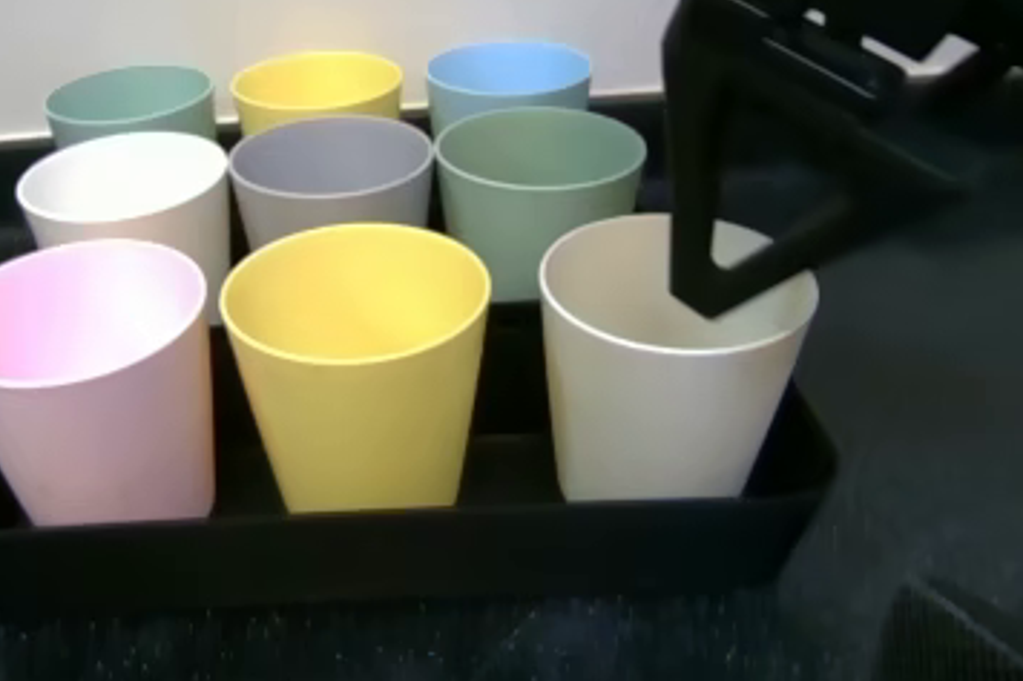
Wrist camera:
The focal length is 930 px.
Is the yellow cup at column 357, row 297 narrow enough to go between the gripper's fingers at their full opening of 160 mm? Write 1 for yes and 0 for no. Answer: 1
To bring the pink cup at column 70, row 334 to the black tray at column 510, row 544, is the motion to the right or to the left in the image? Answer: right
Moving the yellow cup at column 357, row 297 toward the pink cup at column 70, row 334: is that a move to the left or to the right in this view? Answer: left
In image coordinates, must the yellow cup at column 357, row 297 move up or down to reach the black tray at column 510, row 544? Answer: down
